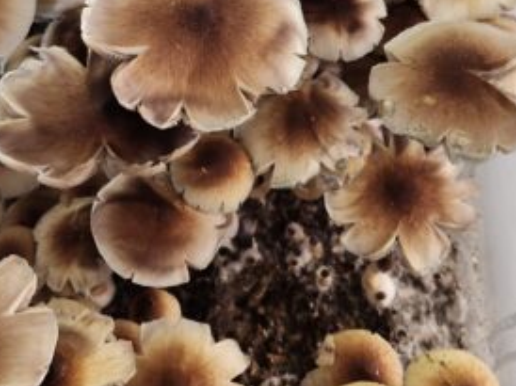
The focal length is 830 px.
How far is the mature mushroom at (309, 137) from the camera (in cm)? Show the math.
Edges: (251, 159), (362, 107)
Actual size ~ 4.4 cm
Size in pixels = sqrt((362 - 251)**2 + (159 - 107)**2) = 123 px
Distance from the camera = focal length * actual size / size in pixels = 830 * 4.4 / 123 = 29.7 cm
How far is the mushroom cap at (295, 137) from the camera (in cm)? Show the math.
Edges: (251, 159), (362, 107)
Actual size ~ 4.4 cm
Size in pixels = sqrt((362 - 251)**2 + (159 - 107)**2) = 123 px
Distance from the camera = focal length * actual size / size in pixels = 830 * 4.4 / 123 = 29.7 cm
